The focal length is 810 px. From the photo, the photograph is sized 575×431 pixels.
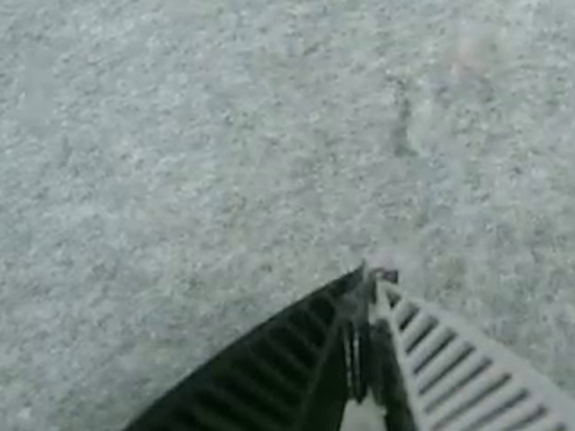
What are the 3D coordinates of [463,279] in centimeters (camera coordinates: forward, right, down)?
(23.4, 5.1, 1.9)

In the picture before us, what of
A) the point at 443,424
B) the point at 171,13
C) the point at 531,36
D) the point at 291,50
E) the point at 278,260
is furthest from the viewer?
the point at 171,13

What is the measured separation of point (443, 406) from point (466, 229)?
0.506ft

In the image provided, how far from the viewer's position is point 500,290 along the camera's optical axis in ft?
0.74

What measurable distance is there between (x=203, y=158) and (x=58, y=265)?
2.44 inches

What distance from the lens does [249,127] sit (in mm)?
313

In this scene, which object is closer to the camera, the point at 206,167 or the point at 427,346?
the point at 427,346

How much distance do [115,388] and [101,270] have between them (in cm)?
4.9

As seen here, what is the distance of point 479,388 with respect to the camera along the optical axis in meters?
0.10

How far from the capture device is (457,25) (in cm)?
31.6

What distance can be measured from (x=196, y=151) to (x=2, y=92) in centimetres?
11.8

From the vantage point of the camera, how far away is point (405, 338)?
0.372 feet

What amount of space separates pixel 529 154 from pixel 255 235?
95mm

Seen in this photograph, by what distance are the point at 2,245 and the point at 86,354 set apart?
6.9 centimetres

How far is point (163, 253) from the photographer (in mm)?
282

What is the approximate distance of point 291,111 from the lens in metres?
0.31

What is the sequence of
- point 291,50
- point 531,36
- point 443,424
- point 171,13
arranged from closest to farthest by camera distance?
point 443,424
point 531,36
point 291,50
point 171,13

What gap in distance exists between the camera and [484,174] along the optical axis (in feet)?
0.85

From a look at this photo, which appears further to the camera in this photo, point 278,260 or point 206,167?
point 206,167

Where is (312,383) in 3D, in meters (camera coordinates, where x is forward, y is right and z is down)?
(0.106, 0.003, 0.022)

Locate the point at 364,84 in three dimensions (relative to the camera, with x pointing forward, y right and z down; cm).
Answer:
(30.9, 2.9, -5.0)

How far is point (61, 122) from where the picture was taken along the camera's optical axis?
35.1 cm

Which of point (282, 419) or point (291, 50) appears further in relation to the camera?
point (291, 50)
